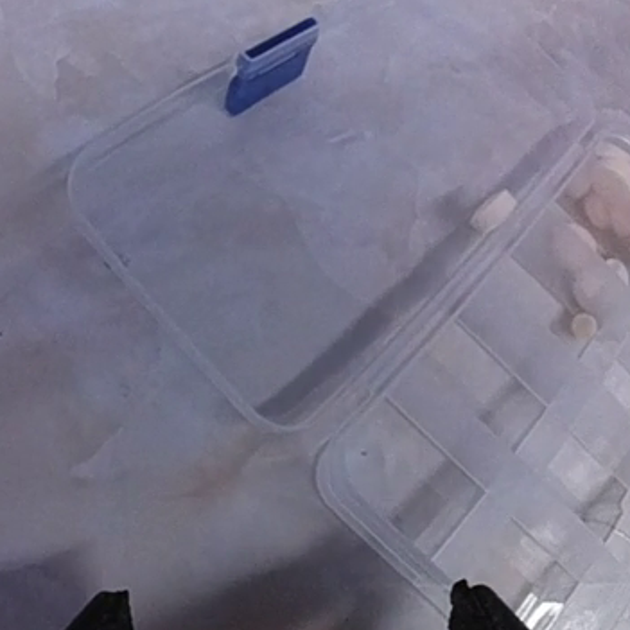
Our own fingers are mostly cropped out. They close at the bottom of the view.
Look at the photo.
pointing at the blue latch: required horizontal and vertical move
[inches] Answer in a sentence.
The planar move that aligns the end effector with the blue latch is 0.1 in left and 3.0 in up.

Would a 1.9 in advance of the TCP along its approach vector fall short of the blue latch?
yes

